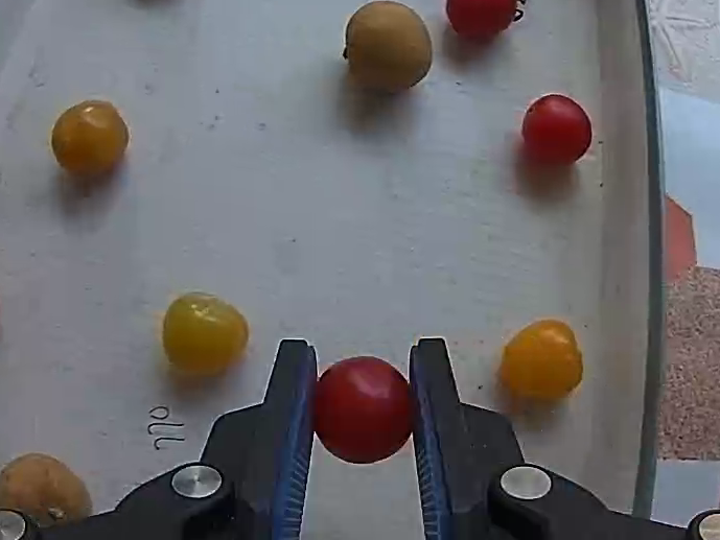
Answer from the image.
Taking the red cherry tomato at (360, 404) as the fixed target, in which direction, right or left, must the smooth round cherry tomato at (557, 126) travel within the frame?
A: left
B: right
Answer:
A
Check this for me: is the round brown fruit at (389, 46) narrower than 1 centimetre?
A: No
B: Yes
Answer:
A
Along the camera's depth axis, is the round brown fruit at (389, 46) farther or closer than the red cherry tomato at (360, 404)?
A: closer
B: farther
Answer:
B
